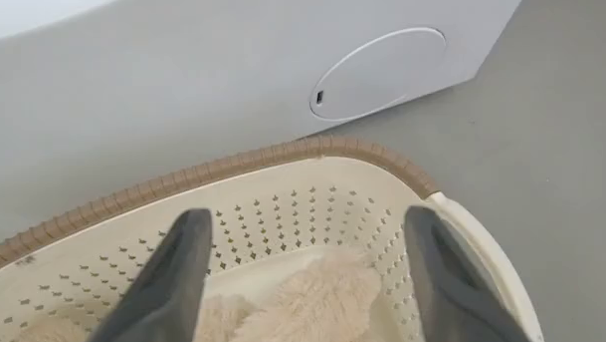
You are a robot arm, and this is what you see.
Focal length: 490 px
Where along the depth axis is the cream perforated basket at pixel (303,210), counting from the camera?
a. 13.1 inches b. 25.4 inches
a. 13.1 inches

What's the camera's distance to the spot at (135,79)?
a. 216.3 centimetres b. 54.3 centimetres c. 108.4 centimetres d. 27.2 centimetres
d. 27.2 centimetres

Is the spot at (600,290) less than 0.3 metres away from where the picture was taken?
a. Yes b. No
b. No

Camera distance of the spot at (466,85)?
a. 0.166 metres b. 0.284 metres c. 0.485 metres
c. 0.485 metres

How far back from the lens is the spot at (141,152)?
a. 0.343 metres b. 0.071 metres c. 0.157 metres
a. 0.343 metres

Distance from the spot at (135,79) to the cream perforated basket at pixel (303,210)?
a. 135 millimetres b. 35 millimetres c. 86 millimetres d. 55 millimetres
a. 135 millimetres

